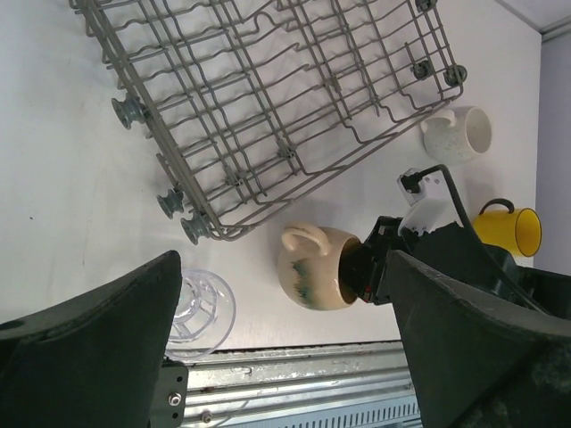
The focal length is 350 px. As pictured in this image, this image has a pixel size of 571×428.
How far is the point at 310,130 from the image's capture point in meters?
0.496

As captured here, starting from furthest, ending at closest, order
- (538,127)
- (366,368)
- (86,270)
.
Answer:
(538,127) > (366,368) > (86,270)

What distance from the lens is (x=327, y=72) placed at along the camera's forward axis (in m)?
0.513

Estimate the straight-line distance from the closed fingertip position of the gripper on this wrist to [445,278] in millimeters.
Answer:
66

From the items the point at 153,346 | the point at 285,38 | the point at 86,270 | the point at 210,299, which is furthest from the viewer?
the point at 285,38

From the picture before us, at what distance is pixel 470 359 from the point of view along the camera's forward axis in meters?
0.081

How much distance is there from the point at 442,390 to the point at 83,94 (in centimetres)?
40.7

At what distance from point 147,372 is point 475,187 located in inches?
28.33

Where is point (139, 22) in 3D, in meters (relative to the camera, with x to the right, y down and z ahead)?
(-0.167, -0.215, 0.385)

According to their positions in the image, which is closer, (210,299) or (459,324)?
(459,324)

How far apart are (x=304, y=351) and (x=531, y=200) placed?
0.655 metres

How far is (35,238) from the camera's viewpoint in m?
0.338

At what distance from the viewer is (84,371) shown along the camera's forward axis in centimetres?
7.8

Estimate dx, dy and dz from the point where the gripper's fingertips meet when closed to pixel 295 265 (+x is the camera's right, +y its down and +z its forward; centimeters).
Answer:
(1.1, 4.0, 25.3)

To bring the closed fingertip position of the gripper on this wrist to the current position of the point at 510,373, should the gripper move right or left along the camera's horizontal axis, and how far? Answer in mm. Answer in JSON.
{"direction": "right", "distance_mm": 45}

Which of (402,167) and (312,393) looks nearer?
(312,393)

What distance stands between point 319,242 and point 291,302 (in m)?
0.134

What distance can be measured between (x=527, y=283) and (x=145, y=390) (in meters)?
0.314

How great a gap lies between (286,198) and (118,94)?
0.237 m

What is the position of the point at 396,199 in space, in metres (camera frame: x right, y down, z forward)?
(0.181, -0.026, 0.578)

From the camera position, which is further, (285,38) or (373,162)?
(373,162)

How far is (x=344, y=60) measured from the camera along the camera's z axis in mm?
529

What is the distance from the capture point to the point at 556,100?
827 millimetres

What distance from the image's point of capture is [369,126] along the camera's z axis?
55.2 centimetres

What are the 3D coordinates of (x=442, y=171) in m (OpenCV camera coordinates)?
(0.163, -0.045, 0.363)

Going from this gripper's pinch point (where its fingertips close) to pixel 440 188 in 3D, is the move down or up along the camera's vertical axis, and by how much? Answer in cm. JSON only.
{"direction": "up", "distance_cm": 4.6}

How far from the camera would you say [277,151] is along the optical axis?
46.9cm
